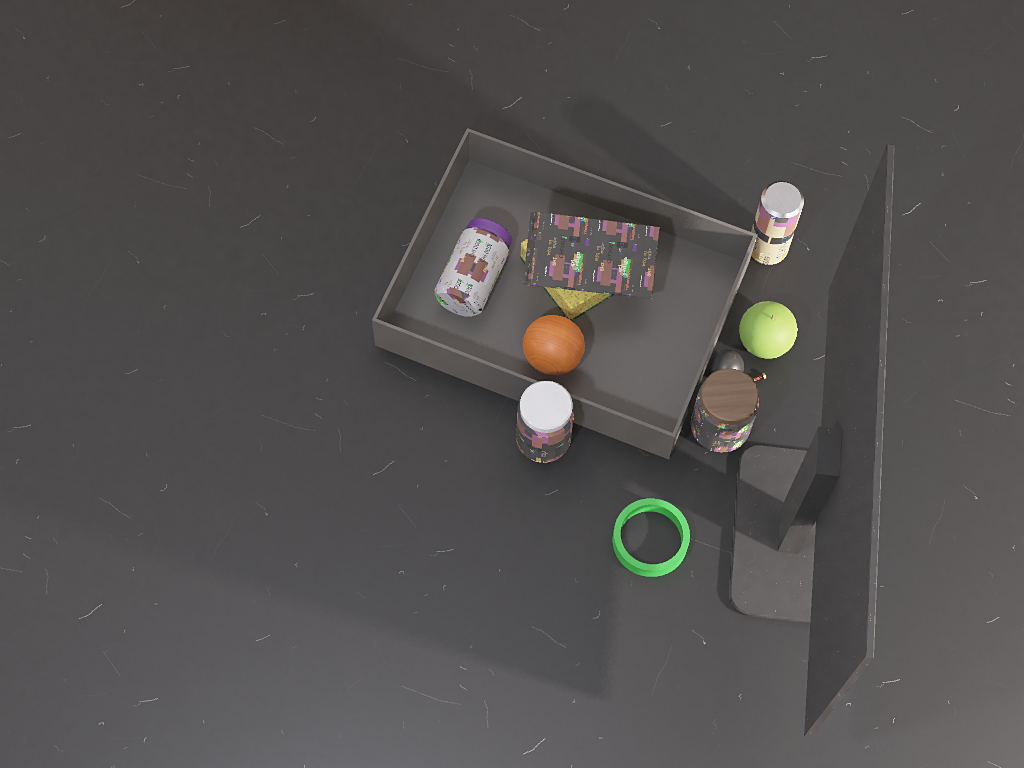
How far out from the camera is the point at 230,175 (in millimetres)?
2363

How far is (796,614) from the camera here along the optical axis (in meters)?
2.125

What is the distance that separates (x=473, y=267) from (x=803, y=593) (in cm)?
57.2

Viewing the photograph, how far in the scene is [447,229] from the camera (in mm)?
2333

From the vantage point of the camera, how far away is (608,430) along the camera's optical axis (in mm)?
2207

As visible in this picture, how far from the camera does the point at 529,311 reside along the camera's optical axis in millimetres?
2287

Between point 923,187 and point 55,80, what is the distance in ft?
3.869

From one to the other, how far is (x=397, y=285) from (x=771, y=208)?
0.477m

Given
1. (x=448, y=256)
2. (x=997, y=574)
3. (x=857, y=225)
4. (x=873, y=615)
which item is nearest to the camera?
(x=873, y=615)

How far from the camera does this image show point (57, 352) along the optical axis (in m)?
2.257

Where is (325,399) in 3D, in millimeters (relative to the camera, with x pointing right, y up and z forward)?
(-235, -19, 2237)

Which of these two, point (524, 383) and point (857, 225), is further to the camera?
point (524, 383)

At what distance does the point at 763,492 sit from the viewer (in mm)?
2186

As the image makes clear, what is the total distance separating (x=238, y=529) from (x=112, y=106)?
0.635m

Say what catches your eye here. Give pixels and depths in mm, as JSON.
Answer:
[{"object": "jar", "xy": [725, 410], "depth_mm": 2128}, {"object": "box", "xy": [590, 255], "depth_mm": 2212}]

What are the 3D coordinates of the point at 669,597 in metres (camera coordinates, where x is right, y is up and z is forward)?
(0.190, -0.257, 2.142)

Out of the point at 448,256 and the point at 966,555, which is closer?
the point at 966,555

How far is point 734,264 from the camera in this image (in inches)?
91.28
